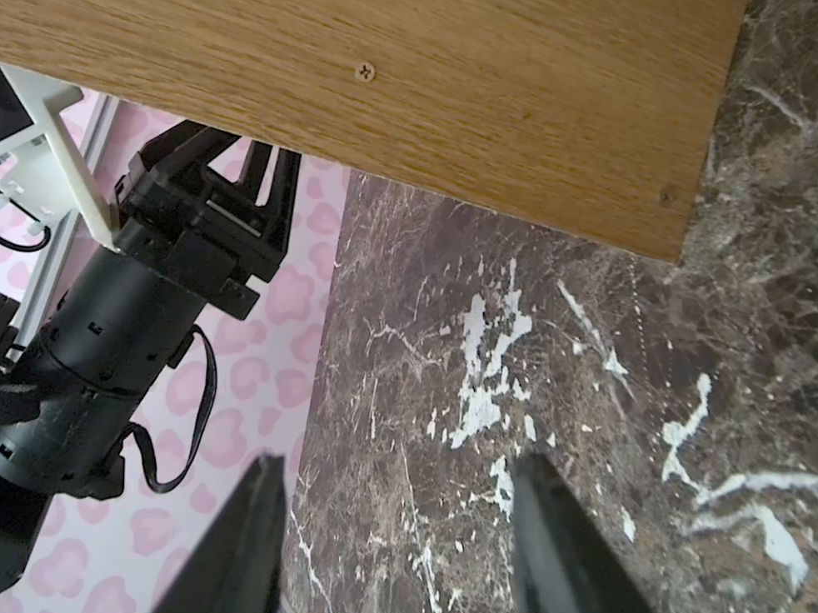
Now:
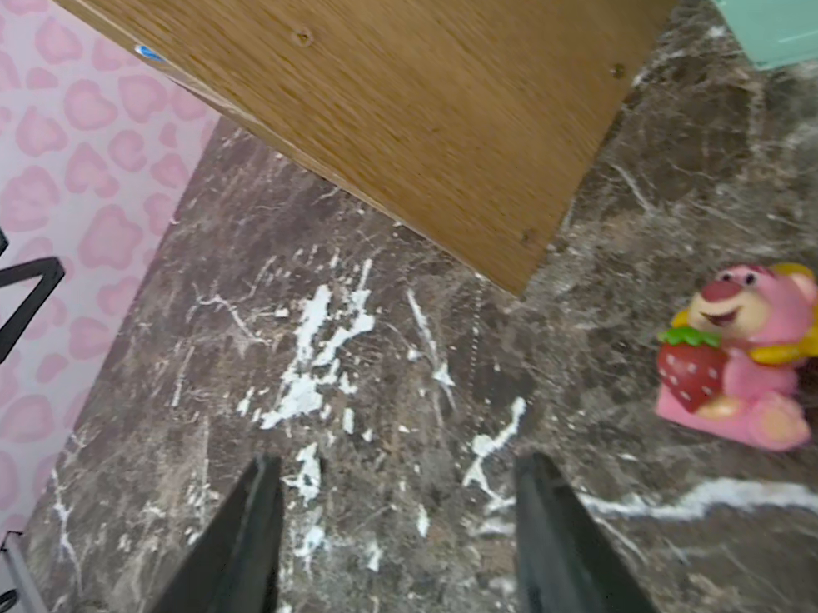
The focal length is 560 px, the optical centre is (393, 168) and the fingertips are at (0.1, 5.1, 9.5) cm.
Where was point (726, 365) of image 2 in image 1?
out of view
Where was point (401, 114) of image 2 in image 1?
[486, 112]
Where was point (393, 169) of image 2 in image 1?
[492, 169]
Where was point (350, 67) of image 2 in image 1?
[419, 84]
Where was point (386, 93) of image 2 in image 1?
[464, 97]
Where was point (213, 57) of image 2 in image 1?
[288, 120]
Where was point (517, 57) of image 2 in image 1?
[598, 10]
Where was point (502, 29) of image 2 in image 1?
out of view
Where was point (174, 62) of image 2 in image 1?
[256, 137]
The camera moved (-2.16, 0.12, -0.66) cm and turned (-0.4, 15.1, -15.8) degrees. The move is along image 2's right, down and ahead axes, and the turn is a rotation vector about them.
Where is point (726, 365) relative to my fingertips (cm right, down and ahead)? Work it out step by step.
In image 1: out of view, so can't triangulate
Depth ≈ 17.3 cm
Right of the camera ≈ 10.3 cm
Down from the camera ≈ 5.7 cm
Offset = (right, down, depth) − fingertips = (10.3, 5.7, 17.3) − (0.1, 5.1, 9.5) = (10.2, 0.6, 7.8) cm
Between the fingers? no
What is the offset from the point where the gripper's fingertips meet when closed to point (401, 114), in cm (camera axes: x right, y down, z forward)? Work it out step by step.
In image 1: (486, 112)
Lens distortion: small
Corrected for the turn = (486, 112) rotated by (0.4, -15.1, 15.8) degrees = (351, 116)
Disparity in x = 351 − 401 = -50 px
Pixels from centre = 351 − 393 = -42 px
Depth = (focal length × move right − pixels from centre × move ahead) / disparity = (560 × (-2.16) − (-42) × (-0.66)) / (-50) = (-1209.6 − 27.72) / (-50) = -1237.32 / (-50) = 24.7 cm
Right of the camera ≈ 0.4 cm
Down from the camera ≈ -2.2 cm
Offset = (right, down, depth) − fingertips = (0.4, -2.2, 24.7) − (0.1, 5.1, 9.5) = (0.3, -7.3, 15.2) cm
Between the fingers? no
